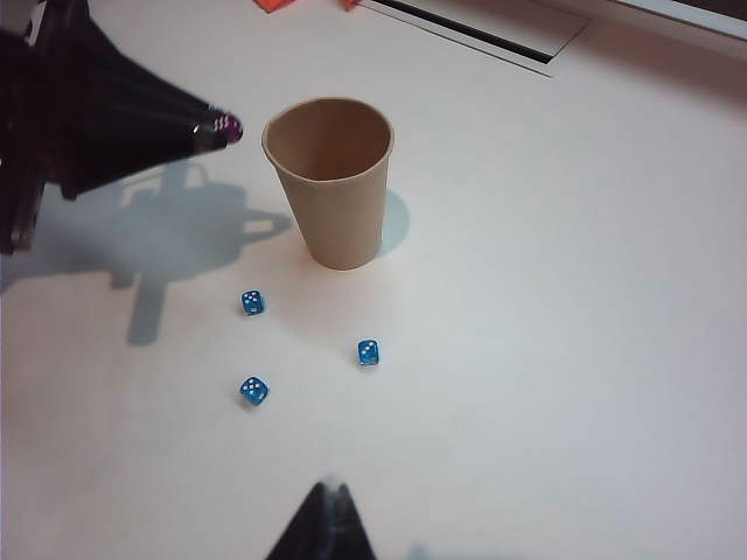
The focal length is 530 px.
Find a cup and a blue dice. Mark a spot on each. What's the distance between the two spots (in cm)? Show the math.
Cup: pixel (328, 145), depth ≈ 34.9 cm
Blue dice: pixel (252, 390), depth ≈ 30.4 cm
Offset across the image ≈ 15.7 cm
Depth offset = 34.9 − 30.4 = 4.5 cm
Total distance = √(offset across the image² + depth offset²) = √(15.7² + 4.5²) = 16.3 cm
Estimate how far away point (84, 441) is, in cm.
30.3
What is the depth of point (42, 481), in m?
0.291
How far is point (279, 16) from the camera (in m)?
0.562
